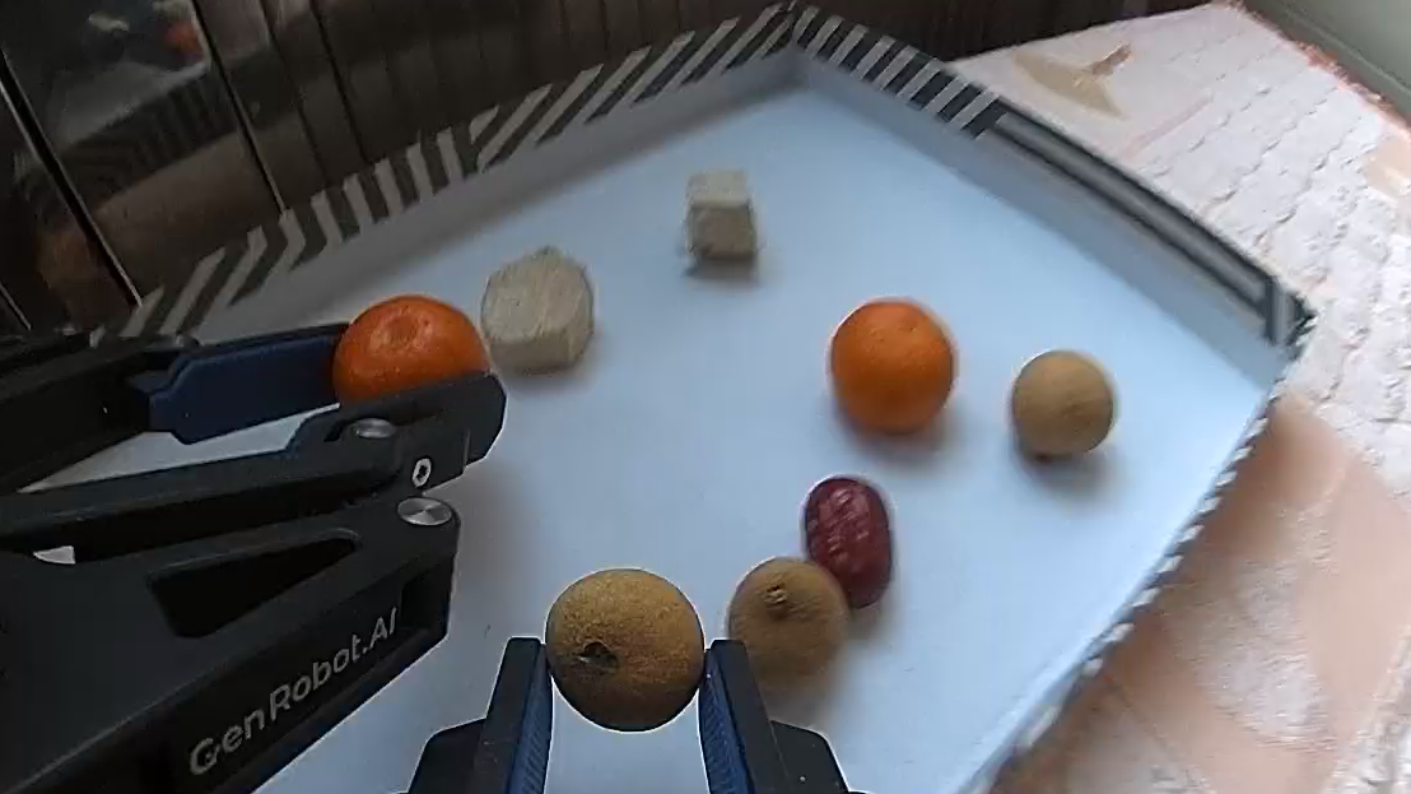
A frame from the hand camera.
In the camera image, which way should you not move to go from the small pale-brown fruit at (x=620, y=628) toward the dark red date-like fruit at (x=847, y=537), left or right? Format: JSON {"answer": "left"}
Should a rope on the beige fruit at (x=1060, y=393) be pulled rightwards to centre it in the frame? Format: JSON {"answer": "no"}
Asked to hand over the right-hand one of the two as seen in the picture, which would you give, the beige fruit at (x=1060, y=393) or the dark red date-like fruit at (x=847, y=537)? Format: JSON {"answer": "the beige fruit"}
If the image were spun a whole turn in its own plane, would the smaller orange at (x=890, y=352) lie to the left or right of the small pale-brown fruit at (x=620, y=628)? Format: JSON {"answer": "right"}
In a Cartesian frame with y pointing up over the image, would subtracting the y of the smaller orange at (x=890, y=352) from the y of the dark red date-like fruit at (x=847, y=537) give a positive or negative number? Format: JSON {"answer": "negative"}
